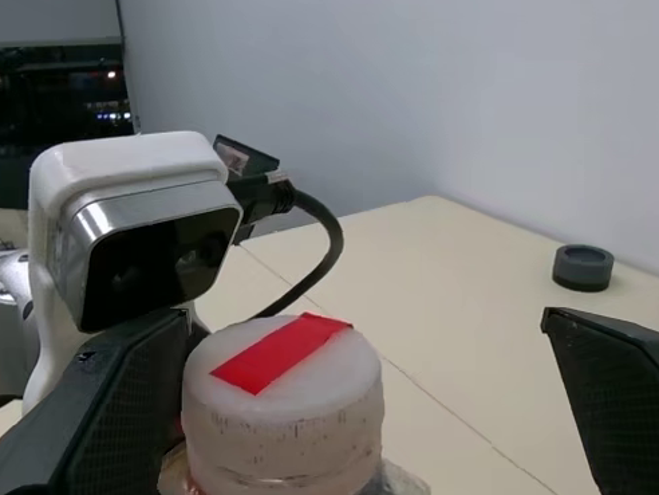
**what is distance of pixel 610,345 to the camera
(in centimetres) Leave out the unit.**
8.1

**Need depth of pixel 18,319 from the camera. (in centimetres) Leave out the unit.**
18.9

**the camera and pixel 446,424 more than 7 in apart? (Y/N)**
Y.

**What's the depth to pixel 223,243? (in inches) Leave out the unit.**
5.4

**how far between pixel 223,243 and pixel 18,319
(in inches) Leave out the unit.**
4.1

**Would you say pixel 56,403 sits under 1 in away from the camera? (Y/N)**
N.

